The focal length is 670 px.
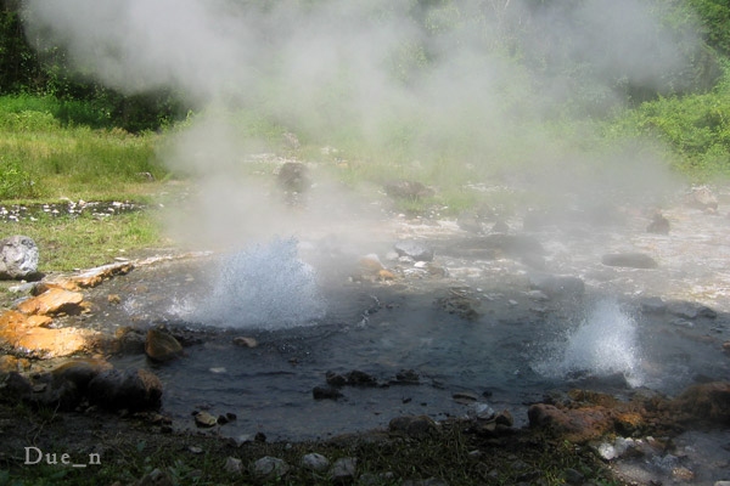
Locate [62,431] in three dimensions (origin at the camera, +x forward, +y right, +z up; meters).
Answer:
(3.32, -1.49, -0.93)

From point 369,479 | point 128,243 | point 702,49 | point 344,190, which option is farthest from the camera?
point 702,49

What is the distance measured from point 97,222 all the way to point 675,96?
12221mm

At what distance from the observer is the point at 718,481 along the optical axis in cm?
312

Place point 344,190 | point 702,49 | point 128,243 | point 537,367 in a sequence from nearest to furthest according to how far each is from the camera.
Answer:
point 537,367 < point 128,243 < point 344,190 < point 702,49

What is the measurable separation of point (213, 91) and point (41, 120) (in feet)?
19.2

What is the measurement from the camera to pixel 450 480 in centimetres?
296

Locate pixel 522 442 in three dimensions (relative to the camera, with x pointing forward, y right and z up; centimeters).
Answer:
(335, 78, -100)

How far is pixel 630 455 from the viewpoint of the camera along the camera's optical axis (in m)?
3.31

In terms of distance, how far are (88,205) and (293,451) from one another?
21.0ft

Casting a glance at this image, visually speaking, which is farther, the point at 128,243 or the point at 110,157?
the point at 110,157

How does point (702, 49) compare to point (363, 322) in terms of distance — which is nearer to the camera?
point (363, 322)

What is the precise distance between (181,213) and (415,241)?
2.98 metres

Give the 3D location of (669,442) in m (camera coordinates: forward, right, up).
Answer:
(3.47, 1.57, -1.03)

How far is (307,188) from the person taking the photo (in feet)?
32.0

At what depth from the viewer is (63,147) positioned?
33.9 ft

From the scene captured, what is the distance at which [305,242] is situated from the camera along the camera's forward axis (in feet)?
23.7

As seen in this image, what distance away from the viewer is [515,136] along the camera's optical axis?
494 inches

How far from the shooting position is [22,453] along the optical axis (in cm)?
300

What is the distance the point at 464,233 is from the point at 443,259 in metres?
1.28

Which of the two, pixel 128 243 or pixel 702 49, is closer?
pixel 128 243

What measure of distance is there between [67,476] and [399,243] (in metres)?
4.56

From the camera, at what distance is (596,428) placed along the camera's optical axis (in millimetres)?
3482
